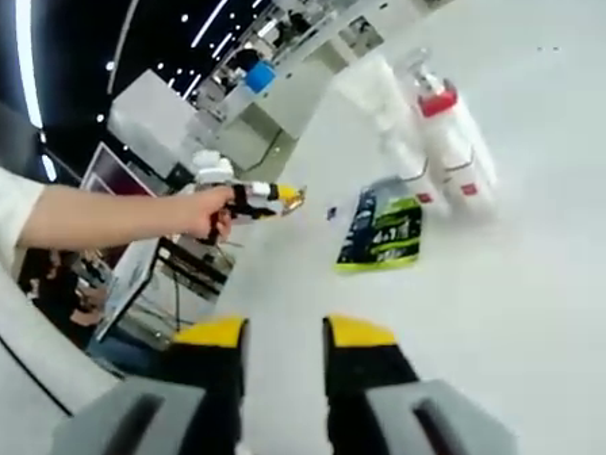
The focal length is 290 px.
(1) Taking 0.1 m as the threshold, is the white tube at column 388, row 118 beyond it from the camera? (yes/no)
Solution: Yes.
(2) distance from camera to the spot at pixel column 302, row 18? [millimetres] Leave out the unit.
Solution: 4225
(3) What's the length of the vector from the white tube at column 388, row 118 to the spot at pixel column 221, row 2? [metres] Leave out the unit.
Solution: 5.580
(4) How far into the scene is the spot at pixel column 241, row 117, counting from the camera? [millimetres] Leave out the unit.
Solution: 3675
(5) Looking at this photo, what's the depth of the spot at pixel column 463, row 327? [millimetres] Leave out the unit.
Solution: 208
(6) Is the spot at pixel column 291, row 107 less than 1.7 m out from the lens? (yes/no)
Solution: No.
